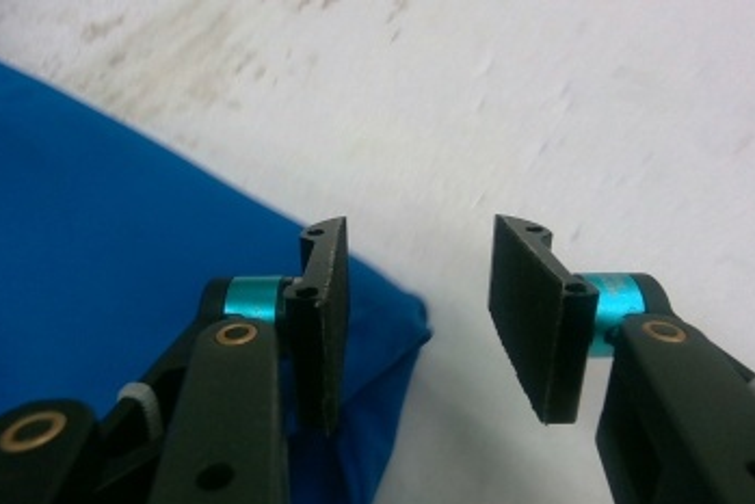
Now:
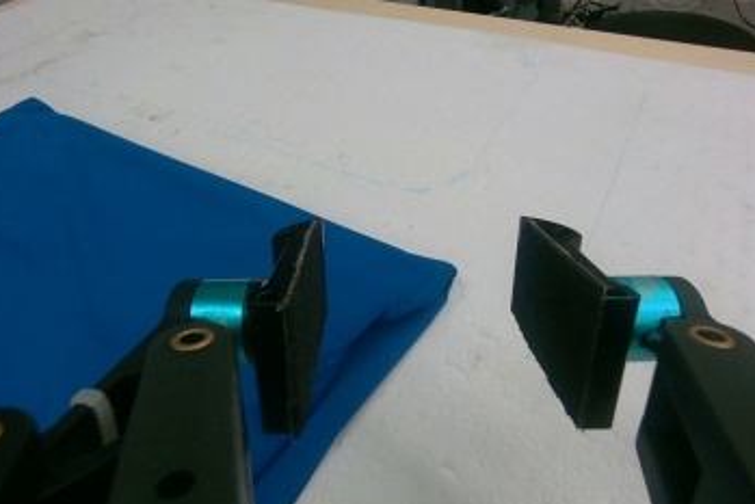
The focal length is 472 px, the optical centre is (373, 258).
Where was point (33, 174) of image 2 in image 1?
out of view
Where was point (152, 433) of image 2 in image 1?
on the gripper
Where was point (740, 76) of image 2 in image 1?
out of view
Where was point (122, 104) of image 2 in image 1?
out of view
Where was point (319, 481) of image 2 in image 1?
hidden
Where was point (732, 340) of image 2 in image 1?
on the gripper
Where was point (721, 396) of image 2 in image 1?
on the gripper
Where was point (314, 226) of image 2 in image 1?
on the gripper
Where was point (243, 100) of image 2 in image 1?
out of view
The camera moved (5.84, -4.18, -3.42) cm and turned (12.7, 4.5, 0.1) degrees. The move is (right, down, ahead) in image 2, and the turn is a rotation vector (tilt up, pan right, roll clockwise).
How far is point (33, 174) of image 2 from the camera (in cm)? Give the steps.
In image 1: out of view, so can't triangulate
Depth ~ 29.6 cm
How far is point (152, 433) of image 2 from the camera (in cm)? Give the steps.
In image 1: it moves with the camera, so can't triangulate
Depth ~ 5.4 cm
